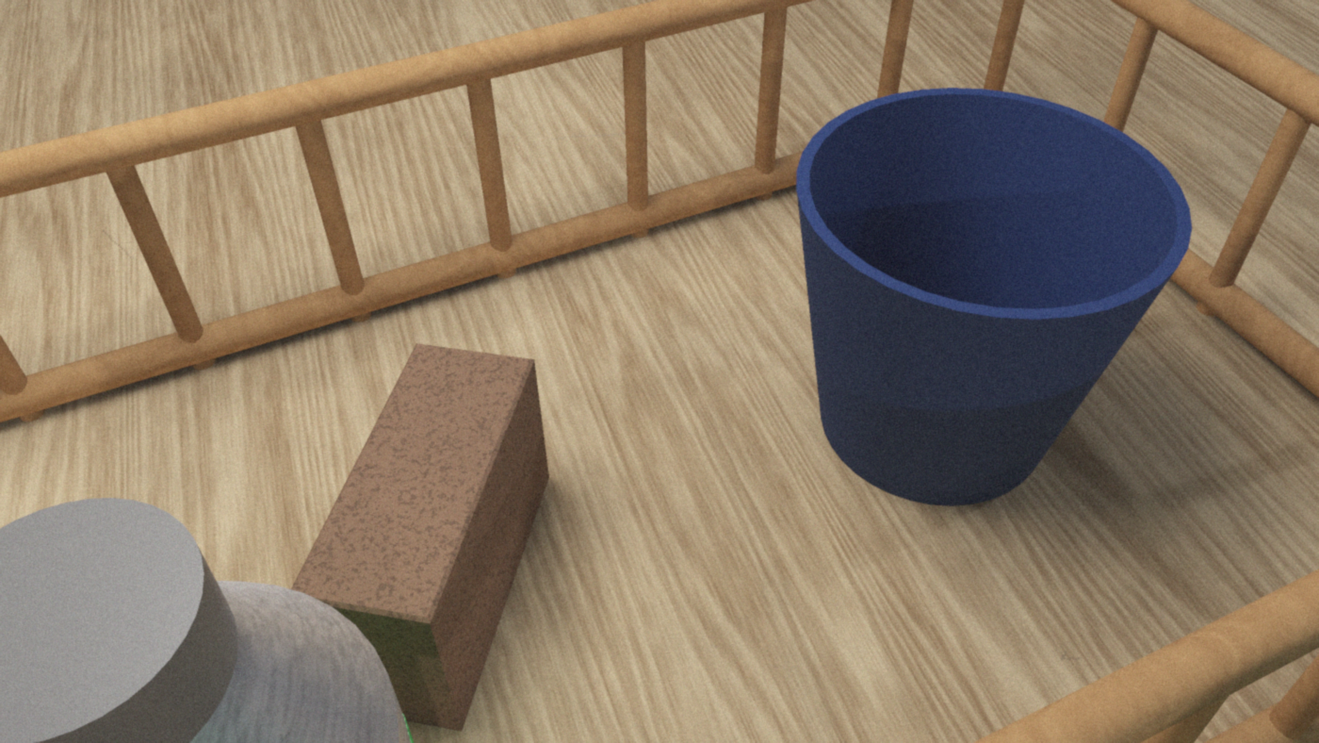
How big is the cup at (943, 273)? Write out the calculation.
True size ≈ 10.1 cm
Edge pixels: (827, 438), (1063, 105)
Size in the image = sqrt((1063 - 827)^2 + (438 - 105)^2) = 408 px
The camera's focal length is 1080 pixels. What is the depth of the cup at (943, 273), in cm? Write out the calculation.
Distance from the camera = focal length * true size / size in the image = 1080 * 10.1 / 408 = 26.7 cm
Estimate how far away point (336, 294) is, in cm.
31.9
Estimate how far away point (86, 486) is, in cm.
28.4
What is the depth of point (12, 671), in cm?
10.9
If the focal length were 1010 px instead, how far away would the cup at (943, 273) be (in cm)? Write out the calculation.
Distance from the camera = focal length * true size / size in the image = 1010 * 10.1 / 408 = 25.0 cm
